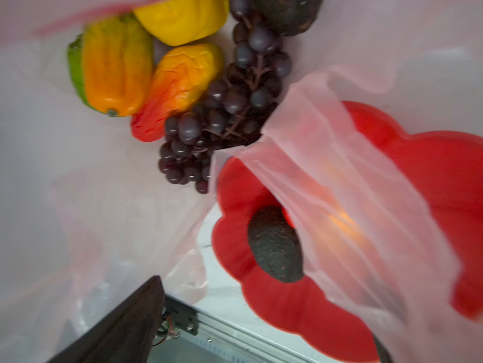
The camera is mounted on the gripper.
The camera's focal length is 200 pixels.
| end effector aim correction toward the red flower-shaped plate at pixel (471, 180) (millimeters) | right: 135, then up: 25 |
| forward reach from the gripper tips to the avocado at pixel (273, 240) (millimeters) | 85 |
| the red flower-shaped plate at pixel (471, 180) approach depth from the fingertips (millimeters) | 49 |
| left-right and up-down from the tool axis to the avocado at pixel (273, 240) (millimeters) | right: 14, then down: 55 |
